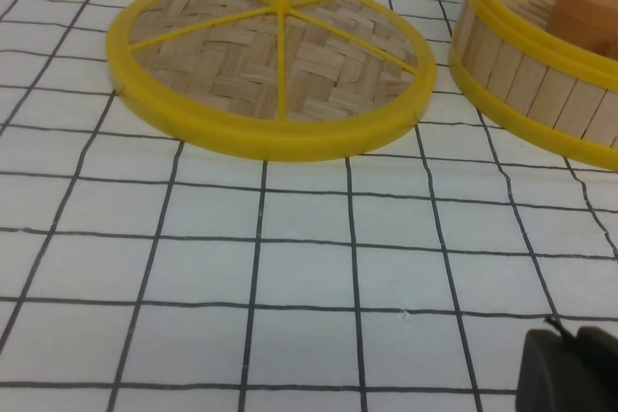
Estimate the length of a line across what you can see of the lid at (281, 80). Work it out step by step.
Actual size: about 20.2 cm
Edge pixels: (112, 80), (434, 80)
Size in the image = 434 - 112 = 322 px
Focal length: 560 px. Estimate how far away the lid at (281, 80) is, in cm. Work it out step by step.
Depth = focal length * actual size / size in the image = 560 * 20.2 / 322 = 35.1 cm
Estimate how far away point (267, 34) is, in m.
0.349
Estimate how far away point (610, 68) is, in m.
0.323
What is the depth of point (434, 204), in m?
0.316
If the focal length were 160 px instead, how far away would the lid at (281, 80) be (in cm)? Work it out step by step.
Depth = focal length * actual size / size in the image = 160 * 20.2 / 322 = 10.0 cm
